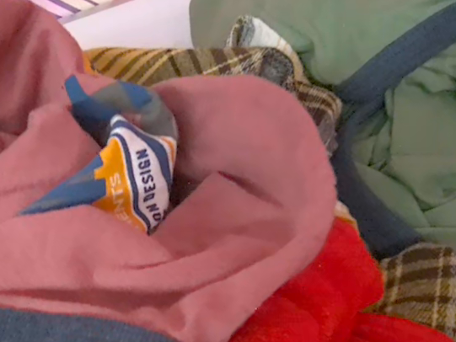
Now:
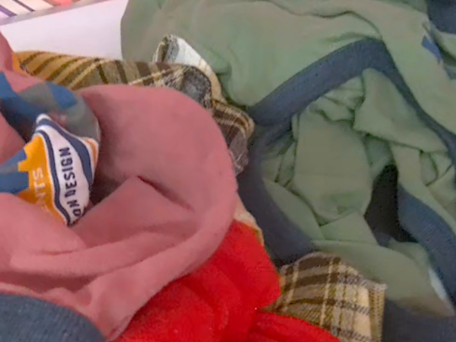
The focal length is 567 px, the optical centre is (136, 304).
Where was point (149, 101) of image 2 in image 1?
[228, 91]
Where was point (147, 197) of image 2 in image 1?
[231, 195]
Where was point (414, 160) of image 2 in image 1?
out of view
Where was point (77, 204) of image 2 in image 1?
[156, 208]
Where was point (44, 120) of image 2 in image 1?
[118, 122]
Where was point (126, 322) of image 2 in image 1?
out of view
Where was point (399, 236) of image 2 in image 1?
out of view
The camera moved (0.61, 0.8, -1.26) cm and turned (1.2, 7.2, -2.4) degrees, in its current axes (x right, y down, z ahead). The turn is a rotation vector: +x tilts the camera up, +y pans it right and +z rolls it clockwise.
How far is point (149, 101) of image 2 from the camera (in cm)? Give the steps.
Same point in image 1: (228, 91)
Lens distortion: small, but non-square pixels can throw off triangulation
Estimated depth ≈ 24.9 cm
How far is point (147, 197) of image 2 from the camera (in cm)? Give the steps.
Same point in image 1: (231, 195)
Lens distortion: small, but non-square pixels can throw off triangulation
Estimated depth ≈ 24.4 cm
